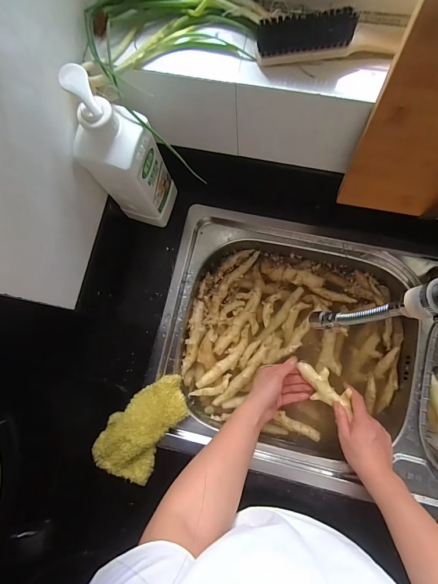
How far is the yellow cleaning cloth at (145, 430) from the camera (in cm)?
51.7
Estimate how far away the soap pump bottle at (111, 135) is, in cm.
44.5
